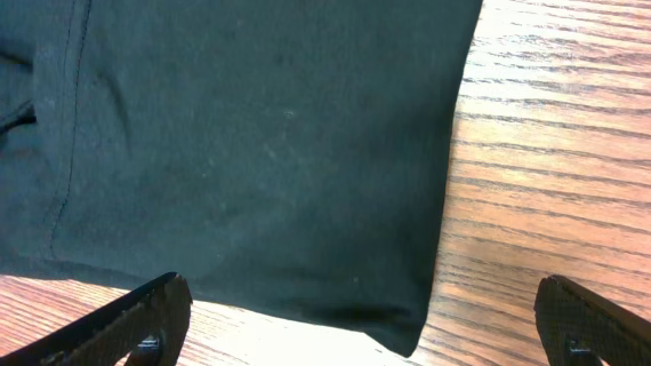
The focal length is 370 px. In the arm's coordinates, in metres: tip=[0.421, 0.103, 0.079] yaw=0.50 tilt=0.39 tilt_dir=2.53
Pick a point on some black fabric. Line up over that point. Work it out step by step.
Black fabric: pixel (236, 80)
Where the gripper would land: (394, 218)
Offset right in the picture ≈ -0.082 m
Offset up in the picture ≈ 0.067 m
Picture right, in the arm's axes = (cos(yaw), sin(yaw)) = (cos(0.50), sin(0.50)) = (0.878, 0.479)
Picture up, in the arm's axes = (-sin(yaw), cos(yaw)) = (-0.479, 0.878)
Move = offset right × picture right + offset up × picture up = -0.082 × (0.878, 0.479) + 0.067 × (-0.479, 0.878) = (-0.104, 0.020) m
Goal = tip + move = (0.421, 0.103) + (-0.104, 0.020) = (0.317, 0.123) m
Distance to move = √((-0.104)² + 0.020²) = 0.106 m
Lined up already (within 0.02 m)? 0.106 ≥ 0.02, so no
